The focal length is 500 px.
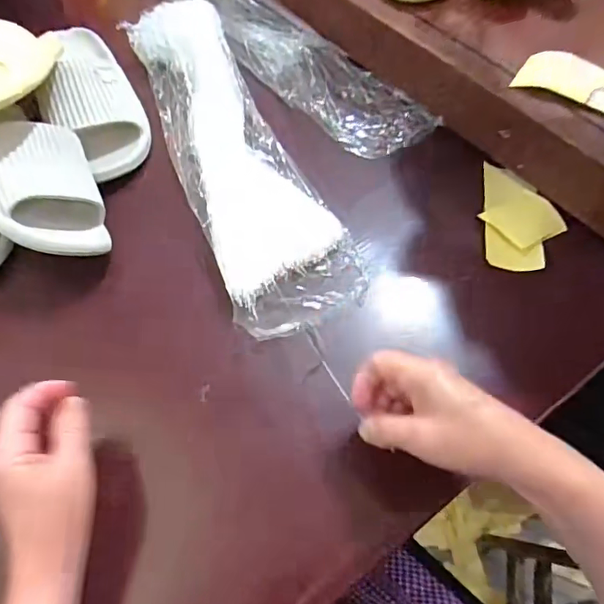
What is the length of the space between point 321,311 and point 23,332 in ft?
1.012

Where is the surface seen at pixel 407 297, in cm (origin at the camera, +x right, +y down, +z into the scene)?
(9.8, -0.3, 48.8)

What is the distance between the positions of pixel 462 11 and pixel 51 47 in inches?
18.01

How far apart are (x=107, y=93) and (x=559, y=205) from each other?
1.608 ft

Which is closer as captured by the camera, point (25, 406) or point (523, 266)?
point (25, 406)

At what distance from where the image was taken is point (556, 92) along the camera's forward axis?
0.516 m

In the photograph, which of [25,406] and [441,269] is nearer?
[25,406]

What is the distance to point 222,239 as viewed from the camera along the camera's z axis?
1.606ft

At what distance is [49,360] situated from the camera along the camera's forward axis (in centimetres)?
50.2

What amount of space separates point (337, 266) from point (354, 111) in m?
0.212

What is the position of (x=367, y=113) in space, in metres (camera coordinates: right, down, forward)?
(0.073, -0.214, 0.600)

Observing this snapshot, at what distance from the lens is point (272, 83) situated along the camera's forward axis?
646mm

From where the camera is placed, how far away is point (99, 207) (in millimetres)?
499

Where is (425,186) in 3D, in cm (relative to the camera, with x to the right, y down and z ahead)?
(13.2, -12.4, 57.1)

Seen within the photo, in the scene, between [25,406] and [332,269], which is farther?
[332,269]

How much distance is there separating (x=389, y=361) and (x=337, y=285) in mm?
158

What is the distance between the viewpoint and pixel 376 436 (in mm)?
352

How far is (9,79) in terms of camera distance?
49.4cm

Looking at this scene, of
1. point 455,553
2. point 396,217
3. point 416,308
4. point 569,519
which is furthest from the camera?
point 455,553

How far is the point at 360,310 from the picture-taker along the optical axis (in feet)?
1.596

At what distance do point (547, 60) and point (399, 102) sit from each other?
6.03 inches

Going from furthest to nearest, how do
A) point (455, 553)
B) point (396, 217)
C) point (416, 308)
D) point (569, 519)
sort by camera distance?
point (455, 553)
point (396, 217)
point (416, 308)
point (569, 519)

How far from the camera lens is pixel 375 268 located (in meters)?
0.500
